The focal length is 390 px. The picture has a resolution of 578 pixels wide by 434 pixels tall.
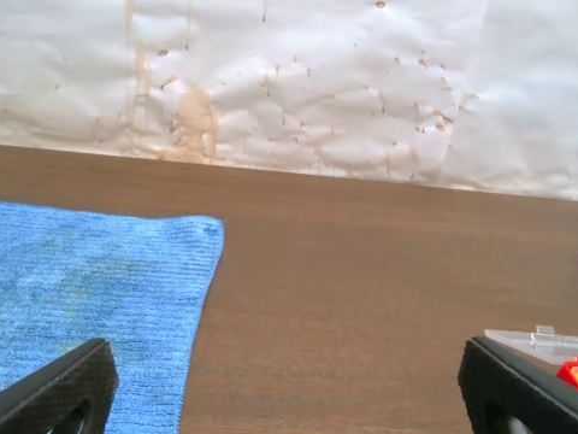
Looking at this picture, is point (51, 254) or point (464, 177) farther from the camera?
point (464, 177)

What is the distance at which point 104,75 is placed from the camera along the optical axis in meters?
0.56

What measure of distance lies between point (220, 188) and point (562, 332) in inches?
16.65

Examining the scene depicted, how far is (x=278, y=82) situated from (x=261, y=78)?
0.081ft

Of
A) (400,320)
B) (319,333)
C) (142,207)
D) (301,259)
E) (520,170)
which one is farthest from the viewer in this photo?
(520,170)

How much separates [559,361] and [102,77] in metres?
0.64

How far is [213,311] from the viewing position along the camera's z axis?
0.34m

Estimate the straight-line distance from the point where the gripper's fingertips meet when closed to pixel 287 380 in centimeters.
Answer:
21.1

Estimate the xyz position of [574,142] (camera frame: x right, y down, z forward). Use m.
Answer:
(0.446, -0.115, 0.616)

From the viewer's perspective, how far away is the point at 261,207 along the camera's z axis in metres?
0.51

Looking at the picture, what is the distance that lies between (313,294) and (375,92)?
0.34m

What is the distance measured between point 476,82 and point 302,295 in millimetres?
422

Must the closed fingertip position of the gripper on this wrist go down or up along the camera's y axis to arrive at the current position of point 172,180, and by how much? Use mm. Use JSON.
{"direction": "up", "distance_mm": 88}

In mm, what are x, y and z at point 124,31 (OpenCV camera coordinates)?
(-229, -257, 534)

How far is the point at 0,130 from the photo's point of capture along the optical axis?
1.947 feet

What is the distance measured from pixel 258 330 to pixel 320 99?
373 millimetres

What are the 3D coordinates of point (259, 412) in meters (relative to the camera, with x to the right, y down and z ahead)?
(-0.020, 0.134, 0.265)

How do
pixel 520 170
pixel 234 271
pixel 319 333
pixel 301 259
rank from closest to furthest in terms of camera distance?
1. pixel 319 333
2. pixel 234 271
3. pixel 301 259
4. pixel 520 170

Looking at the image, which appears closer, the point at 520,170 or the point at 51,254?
the point at 51,254

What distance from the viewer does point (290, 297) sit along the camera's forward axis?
36.9 cm

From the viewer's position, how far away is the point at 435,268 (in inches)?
17.26

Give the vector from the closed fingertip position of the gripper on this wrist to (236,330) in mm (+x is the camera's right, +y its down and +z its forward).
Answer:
(-42, 59, 228)

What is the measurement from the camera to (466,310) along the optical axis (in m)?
0.38

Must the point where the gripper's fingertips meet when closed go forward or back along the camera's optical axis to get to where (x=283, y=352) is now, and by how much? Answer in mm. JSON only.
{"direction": "forward", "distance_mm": 216}

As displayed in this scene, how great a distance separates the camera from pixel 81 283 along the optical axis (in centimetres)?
34.6

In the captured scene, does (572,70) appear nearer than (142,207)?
No

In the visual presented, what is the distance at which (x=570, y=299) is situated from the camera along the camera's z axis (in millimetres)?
418
